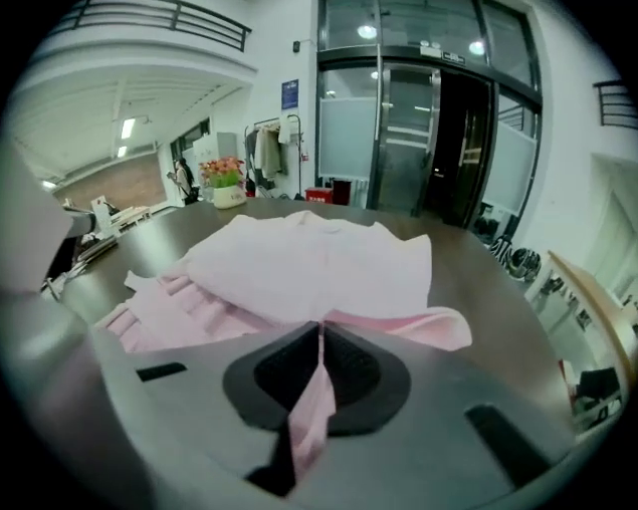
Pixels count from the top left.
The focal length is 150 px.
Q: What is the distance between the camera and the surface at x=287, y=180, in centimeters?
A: 229.4 cm.
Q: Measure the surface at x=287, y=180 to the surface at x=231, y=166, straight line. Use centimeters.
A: 206.9 cm.
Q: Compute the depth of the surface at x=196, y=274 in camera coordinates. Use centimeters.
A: 16.5 cm.
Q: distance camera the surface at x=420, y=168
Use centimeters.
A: 169.1 cm.
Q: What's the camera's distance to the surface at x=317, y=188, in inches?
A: 79.6 in.
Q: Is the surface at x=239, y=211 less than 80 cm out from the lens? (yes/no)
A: Yes.
